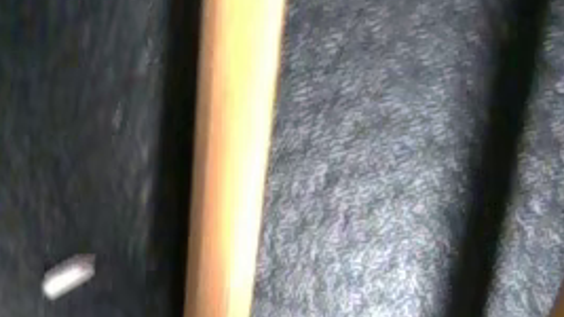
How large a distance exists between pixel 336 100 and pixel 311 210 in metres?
0.013

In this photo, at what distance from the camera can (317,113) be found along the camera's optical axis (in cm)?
8.2

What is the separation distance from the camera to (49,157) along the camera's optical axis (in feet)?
0.252

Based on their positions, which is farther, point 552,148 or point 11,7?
point 552,148

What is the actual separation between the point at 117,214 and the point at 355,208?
0.095 ft

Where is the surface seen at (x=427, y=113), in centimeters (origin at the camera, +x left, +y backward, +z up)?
(-1.6, -8.6, 0.5)

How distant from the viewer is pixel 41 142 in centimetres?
7.6

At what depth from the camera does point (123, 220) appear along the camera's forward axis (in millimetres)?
78

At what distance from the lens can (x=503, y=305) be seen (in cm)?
9.8

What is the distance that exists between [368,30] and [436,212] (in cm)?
2.5

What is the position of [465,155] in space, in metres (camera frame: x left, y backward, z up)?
(-0.021, -0.089, 0.000)

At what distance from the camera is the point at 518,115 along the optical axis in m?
0.090

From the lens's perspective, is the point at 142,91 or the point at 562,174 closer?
the point at 142,91

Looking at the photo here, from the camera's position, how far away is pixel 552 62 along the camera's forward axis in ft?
0.296

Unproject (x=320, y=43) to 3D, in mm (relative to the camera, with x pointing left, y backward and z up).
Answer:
(-4, -79, 12)

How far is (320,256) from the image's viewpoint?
8.8 cm

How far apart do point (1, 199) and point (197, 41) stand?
0.096ft

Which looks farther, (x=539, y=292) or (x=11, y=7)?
(x=539, y=292)

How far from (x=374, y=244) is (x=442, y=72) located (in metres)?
0.022

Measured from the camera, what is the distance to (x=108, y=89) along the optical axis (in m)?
0.073
